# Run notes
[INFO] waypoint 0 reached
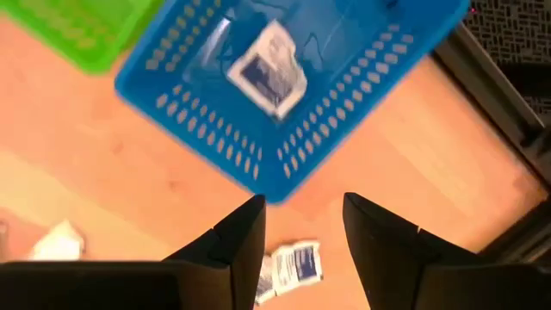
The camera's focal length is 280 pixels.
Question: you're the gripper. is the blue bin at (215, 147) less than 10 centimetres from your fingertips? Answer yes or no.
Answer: Yes.

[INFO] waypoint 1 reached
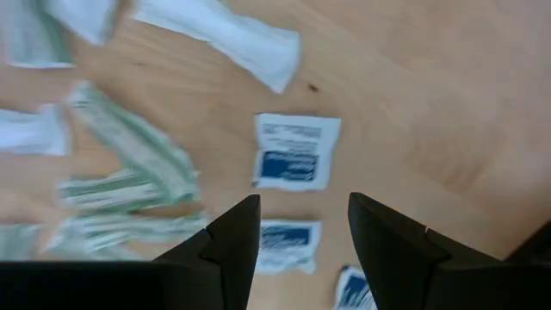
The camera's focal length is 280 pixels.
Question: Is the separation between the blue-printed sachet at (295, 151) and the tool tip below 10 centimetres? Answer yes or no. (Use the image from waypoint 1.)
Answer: Yes.

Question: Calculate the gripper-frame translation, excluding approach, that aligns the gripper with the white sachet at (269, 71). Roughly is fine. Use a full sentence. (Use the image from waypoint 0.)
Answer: In its own frame, the gripper should go toward the white sachet at (269, 71) by 2 centimetres to the left and 4 centimetres up.

